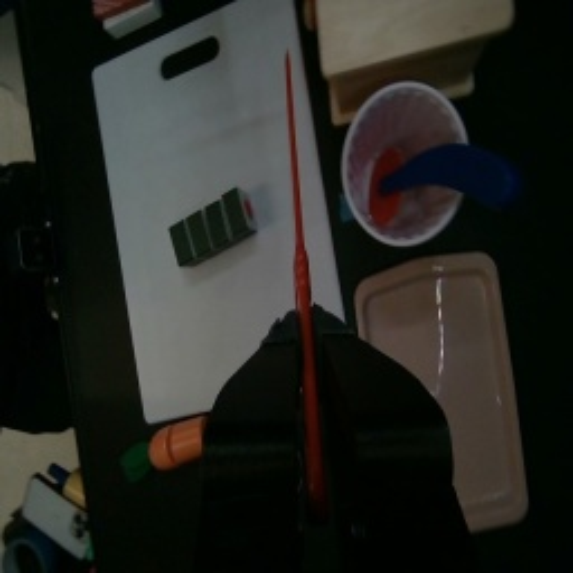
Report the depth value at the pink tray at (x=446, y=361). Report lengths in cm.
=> Looks like 39.1 cm.
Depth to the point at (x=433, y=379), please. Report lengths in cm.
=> Around 39.5 cm.
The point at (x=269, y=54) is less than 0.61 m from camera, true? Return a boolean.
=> True
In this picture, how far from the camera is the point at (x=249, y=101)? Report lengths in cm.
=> I'd say 42.6 cm.
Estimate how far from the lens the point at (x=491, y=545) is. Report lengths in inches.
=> Its depth is about 15.2 in.
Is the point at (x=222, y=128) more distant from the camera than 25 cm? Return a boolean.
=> True
